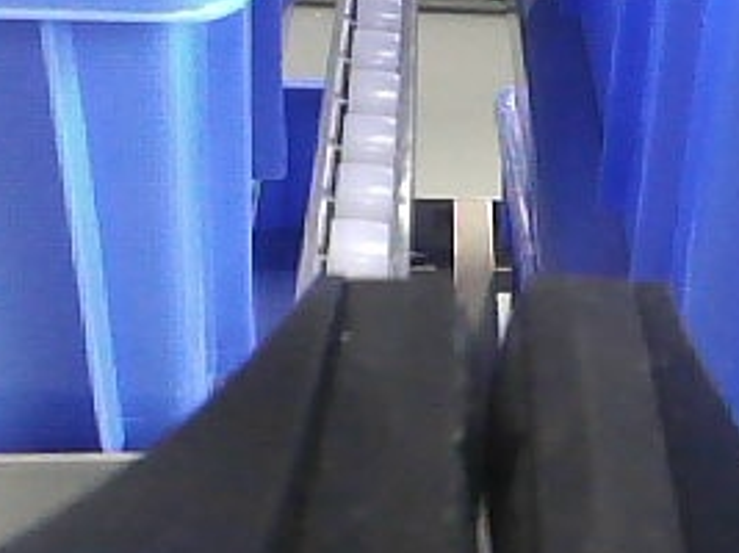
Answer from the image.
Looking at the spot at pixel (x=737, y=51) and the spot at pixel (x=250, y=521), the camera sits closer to the spot at pixel (x=250, y=521).
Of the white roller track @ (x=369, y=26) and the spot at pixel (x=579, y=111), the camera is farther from the white roller track @ (x=369, y=26).
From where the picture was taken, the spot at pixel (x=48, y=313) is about 34.8 centimetres away.
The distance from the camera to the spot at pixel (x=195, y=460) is 8.8 centimetres.
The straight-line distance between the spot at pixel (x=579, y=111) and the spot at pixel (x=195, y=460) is 42.6 centimetres.
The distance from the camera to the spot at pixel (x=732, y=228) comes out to 34.2 centimetres.
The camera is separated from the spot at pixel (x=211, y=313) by 37.0 centimetres.
